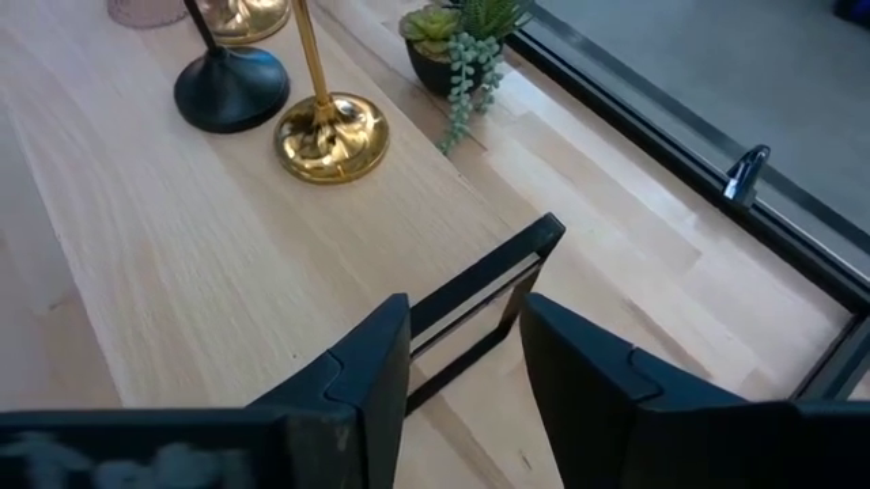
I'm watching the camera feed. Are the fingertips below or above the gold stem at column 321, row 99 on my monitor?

below

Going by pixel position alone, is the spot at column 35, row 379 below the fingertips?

yes

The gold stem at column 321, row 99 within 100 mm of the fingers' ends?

no

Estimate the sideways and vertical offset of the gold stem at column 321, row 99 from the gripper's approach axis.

left by 70 mm / up by 44 mm

